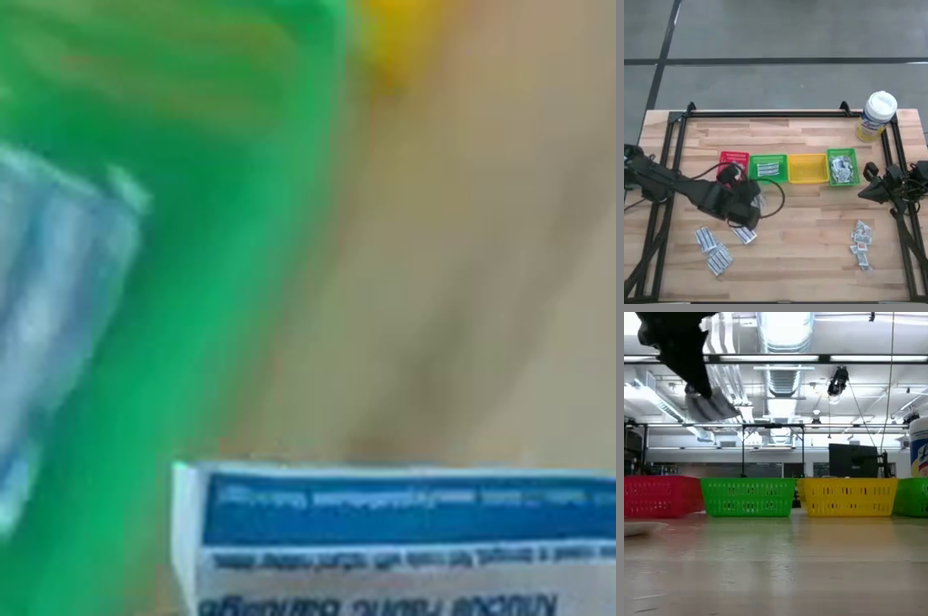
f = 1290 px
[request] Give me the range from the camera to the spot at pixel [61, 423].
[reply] 28.9 cm.
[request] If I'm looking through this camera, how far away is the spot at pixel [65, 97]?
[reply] 31.7 cm.
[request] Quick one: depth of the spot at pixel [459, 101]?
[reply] 30.4 cm.
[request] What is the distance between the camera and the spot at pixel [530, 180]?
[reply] 29.4 cm.
